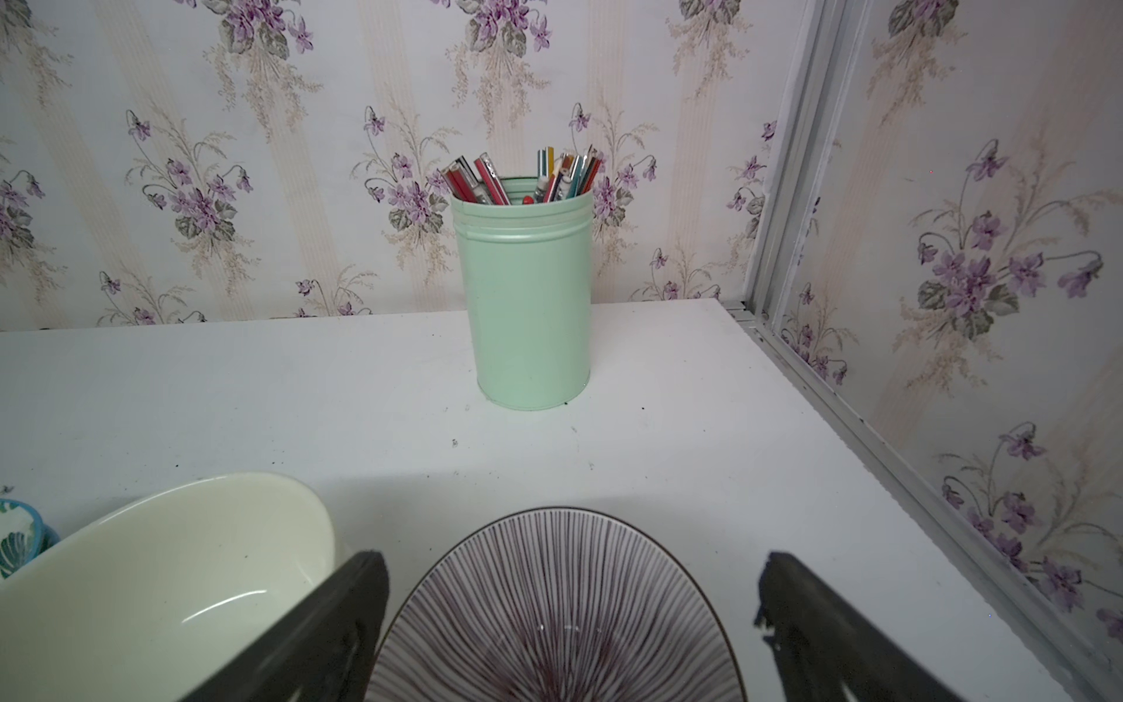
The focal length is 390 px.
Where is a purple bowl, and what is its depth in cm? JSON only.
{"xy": [559, 619], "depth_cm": 16.7}
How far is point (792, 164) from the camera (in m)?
0.447
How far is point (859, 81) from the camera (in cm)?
38.4
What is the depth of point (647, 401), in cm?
33.9
